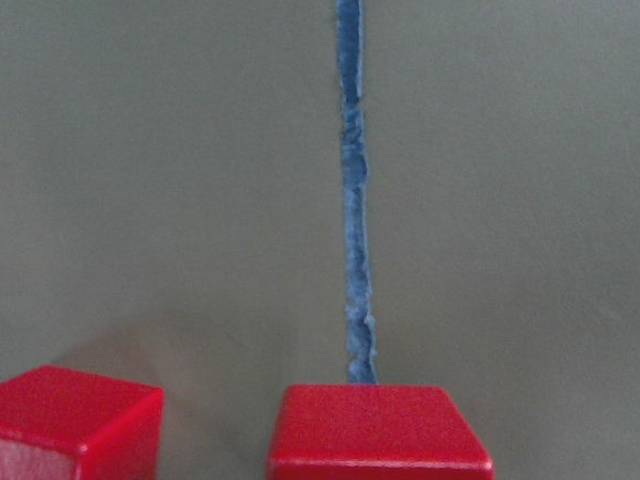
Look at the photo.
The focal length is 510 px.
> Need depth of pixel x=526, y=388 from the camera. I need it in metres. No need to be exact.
about 0.17 metres
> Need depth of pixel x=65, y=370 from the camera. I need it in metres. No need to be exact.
about 0.19 metres
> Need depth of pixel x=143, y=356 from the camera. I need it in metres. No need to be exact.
about 0.19 metres
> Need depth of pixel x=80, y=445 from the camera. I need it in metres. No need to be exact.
about 0.14 metres
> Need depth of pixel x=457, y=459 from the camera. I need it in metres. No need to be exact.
about 0.11 metres
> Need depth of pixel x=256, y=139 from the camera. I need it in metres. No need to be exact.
about 0.18 metres
